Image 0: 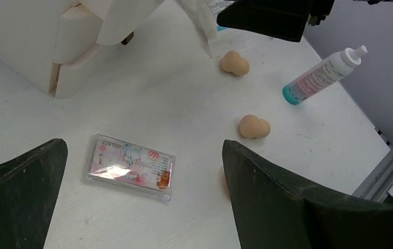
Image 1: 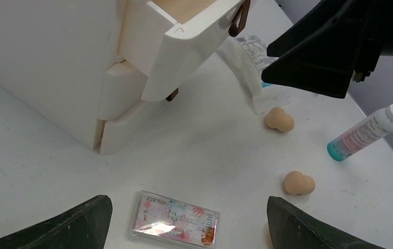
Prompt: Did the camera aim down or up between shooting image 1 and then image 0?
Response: Down.

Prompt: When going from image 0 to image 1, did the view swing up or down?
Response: Up.

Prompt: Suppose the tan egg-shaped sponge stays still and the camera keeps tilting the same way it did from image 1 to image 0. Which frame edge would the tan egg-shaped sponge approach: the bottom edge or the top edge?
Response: The top edge.

